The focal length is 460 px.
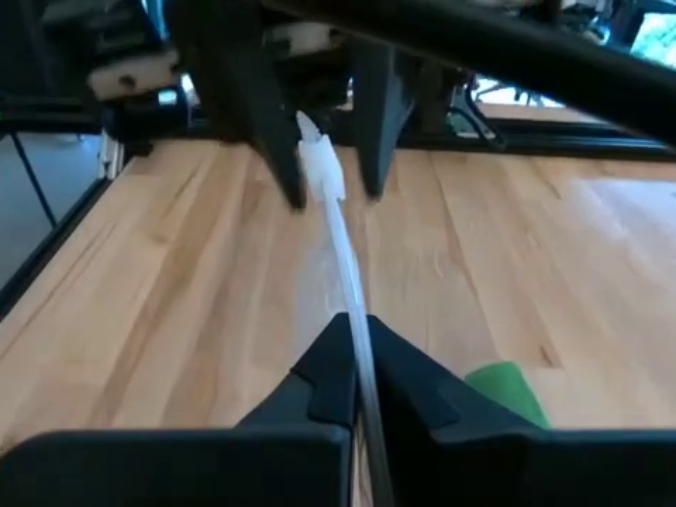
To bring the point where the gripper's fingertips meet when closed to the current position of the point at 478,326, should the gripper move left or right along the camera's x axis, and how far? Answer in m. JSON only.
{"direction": "right", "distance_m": 0.099}

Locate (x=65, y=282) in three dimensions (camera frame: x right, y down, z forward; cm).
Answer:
(-21.9, 2.3, 35.2)

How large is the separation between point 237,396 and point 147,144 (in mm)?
387

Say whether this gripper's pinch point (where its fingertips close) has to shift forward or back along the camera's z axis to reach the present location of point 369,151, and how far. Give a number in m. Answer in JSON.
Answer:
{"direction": "forward", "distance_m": 0.032}

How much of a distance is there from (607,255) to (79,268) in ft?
1.531

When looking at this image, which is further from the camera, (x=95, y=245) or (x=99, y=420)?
(x=95, y=245)

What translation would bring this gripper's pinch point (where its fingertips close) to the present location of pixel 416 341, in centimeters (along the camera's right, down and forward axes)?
(5.1, 4.4, 22.0)

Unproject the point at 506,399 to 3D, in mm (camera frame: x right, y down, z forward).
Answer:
(91, 80, 252)

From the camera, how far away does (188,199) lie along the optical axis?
1.509 feet

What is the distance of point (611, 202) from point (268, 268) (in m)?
0.383

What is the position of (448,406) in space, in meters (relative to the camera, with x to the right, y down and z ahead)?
(0.015, 0.021, 0.064)

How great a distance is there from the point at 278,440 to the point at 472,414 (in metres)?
0.036

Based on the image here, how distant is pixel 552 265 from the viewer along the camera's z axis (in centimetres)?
41.0

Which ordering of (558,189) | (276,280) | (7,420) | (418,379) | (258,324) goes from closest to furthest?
(418,379)
(7,420)
(258,324)
(276,280)
(558,189)

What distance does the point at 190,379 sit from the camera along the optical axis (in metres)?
0.290

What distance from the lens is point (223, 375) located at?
29.5 cm

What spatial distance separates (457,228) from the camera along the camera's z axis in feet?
1.467

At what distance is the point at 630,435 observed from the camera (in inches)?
1.46

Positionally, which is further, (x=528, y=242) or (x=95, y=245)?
(x=528, y=242)

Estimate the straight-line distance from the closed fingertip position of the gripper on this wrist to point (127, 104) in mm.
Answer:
139

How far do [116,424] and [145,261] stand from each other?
0.508 feet

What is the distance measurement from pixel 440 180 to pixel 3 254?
5.378ft

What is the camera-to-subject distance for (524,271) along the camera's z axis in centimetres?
40.2

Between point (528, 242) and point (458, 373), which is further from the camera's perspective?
point (528, 242)

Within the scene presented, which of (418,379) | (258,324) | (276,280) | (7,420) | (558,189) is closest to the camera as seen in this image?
(418,379)

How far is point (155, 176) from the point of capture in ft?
1.614

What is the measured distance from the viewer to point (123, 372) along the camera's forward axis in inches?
11.41
